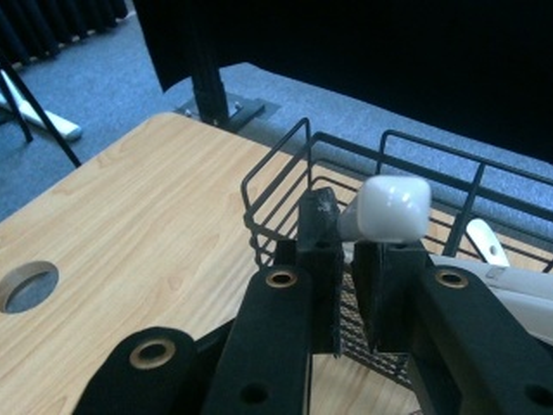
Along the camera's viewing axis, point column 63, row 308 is 0.315 meters out.
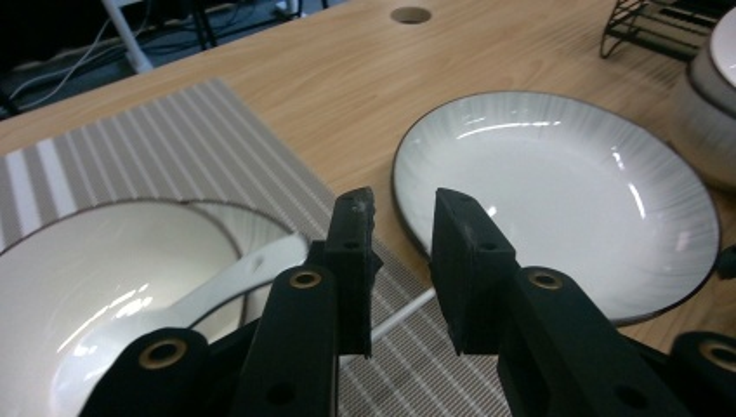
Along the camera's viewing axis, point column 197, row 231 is 0.169 meters out.
